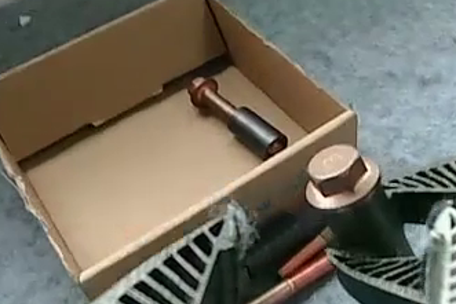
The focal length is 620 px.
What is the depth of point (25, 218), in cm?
34.8
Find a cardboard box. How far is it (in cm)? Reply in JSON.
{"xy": [101, 140], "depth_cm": 37.9}
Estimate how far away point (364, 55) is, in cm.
40.9
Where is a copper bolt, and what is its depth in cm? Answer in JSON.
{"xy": [318, 270], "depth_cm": 30.0}
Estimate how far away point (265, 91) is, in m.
0.389
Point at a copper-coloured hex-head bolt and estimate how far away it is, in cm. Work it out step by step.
Location: (343, 178)
Opposite edges: (309, 177), (379, 177)
Size in pixels = 379 - 309 = 70 px
True size ≈ 1.9 cm
Depth = focal length · true size / size in pixels = 620 · 1.9 / 70 = 16.8 cm
